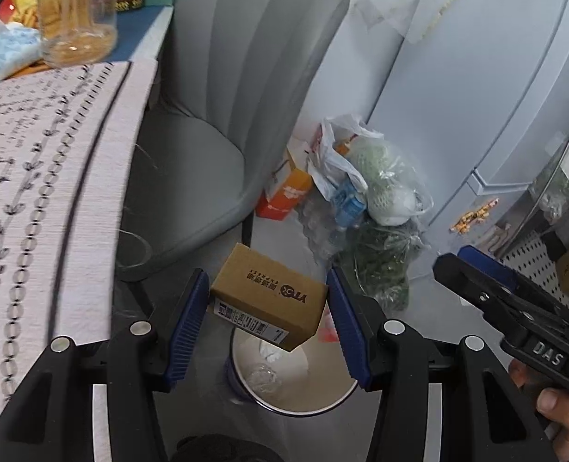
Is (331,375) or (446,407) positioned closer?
(446,407)

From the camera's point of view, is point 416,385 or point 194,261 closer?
point 416,385

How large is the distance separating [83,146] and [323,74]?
85.7cm

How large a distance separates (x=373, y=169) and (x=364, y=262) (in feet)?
0.932

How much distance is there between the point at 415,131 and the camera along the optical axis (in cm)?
80.7

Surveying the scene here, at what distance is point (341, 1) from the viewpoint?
0.349 meters

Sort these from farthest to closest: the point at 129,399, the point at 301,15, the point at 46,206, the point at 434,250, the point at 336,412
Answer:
the point at 434,250 > the point at 336,412 > the point at 301,15 > the point at 46,206 > the point at 129,399

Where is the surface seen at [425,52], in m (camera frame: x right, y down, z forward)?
(0.447, -0.529, 0.669)

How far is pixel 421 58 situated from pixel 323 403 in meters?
0.939

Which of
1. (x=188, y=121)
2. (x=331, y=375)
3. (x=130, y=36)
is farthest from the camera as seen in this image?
(x=188, y=121)

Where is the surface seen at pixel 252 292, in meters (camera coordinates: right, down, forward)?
(-0.012, 0.024, 0.111)

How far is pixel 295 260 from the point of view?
1.048 m

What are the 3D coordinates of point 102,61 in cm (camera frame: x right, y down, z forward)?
(-24.4, -22.3, 27.3)

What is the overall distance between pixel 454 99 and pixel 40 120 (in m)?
0.885

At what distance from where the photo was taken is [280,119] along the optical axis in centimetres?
45.3

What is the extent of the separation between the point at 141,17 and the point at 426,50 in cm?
78.9

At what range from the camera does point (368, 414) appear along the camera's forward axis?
2.574 feet

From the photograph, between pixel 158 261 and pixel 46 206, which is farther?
pixel 158 261

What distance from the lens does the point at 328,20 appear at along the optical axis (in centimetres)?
35.3

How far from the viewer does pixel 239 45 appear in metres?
0.537

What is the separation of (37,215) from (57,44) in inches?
11.04

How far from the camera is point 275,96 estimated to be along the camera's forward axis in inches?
18.04

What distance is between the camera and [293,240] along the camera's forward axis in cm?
109.6
